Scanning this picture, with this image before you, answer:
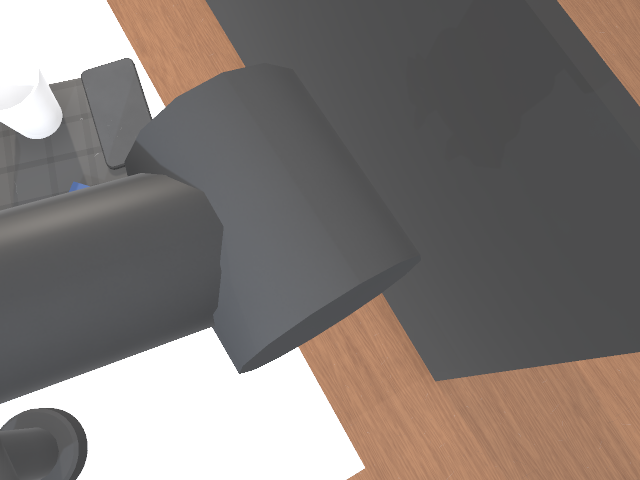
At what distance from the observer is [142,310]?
0.17 meters

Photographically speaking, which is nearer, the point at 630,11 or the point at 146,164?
the point at 146,164

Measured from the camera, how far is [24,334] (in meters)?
0.16

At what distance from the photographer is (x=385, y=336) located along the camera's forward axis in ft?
4.51

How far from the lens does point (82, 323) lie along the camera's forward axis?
0.542 feet

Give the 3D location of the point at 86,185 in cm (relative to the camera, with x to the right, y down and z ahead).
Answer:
(-29.2, -6.8, 73.4)

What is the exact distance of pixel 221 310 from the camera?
18.2cm

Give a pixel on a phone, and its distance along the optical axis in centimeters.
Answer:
(116, 108), 77.7 centimeters

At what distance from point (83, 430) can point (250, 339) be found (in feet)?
1.93

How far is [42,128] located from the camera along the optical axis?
2.457 feet

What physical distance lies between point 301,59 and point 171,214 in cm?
90.7

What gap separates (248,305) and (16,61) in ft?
2.26

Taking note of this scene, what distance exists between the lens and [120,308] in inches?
6.62

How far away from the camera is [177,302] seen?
176 mm

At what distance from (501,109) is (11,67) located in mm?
589

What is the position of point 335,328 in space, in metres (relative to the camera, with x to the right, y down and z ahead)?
(0.036, 0.208, 1.379)

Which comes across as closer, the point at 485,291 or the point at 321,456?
the point at 321,456
